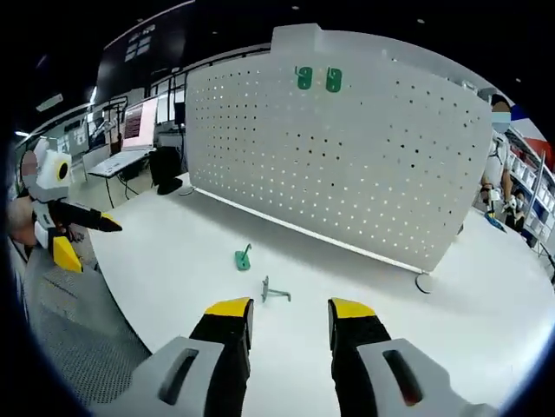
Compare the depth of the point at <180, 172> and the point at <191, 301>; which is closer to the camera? The point at <191, 301>
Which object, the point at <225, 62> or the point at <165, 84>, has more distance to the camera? The point at <165, 84>
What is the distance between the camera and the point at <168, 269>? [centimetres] 27 cm
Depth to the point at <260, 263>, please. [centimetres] 32 cm
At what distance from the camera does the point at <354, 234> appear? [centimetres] 35 cm
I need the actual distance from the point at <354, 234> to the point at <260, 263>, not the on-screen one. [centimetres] 19 cm
